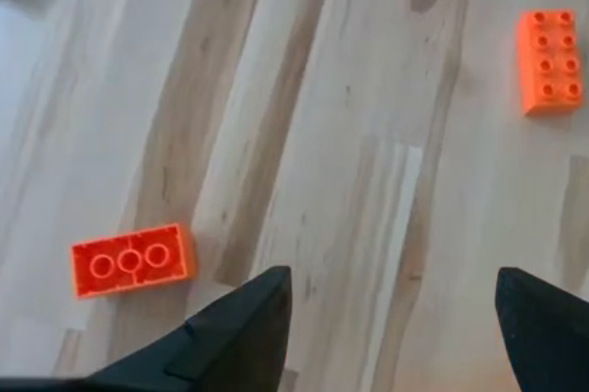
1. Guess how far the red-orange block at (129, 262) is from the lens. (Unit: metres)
Approximately 0.267 m.
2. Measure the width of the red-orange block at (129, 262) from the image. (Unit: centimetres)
3.2 cm or so.
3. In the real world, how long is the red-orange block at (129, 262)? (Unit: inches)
Maybe 2.7 in.
